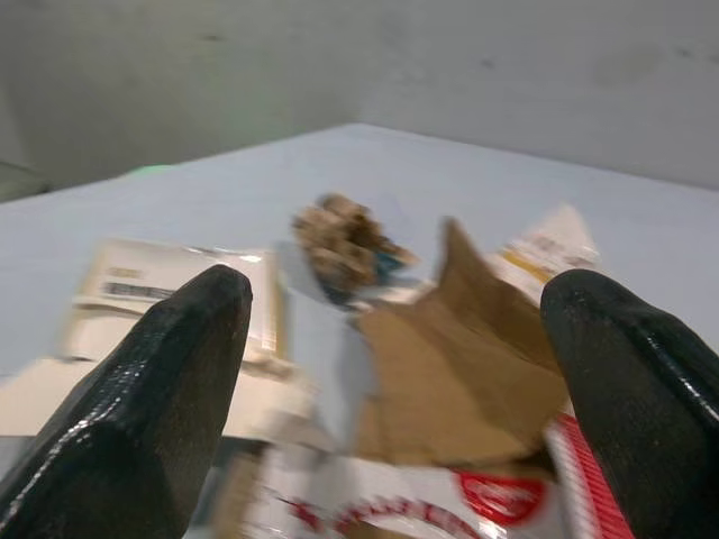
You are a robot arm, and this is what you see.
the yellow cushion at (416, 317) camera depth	Not visible.
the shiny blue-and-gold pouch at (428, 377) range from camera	Not in view.
